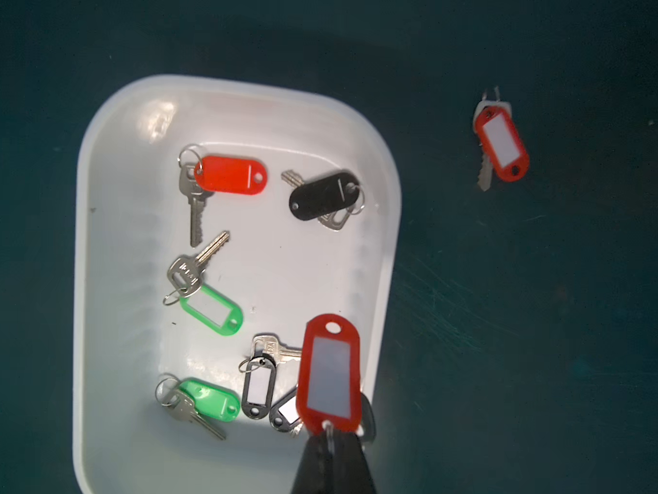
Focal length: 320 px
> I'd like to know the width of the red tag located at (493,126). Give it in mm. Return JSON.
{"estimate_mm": 23}
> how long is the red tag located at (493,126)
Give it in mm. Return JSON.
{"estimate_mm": 49}
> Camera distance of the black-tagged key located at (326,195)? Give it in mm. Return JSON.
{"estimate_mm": 214}
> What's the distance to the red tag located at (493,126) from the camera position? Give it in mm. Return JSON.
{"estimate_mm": 210}
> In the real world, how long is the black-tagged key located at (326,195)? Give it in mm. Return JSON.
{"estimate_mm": 48}
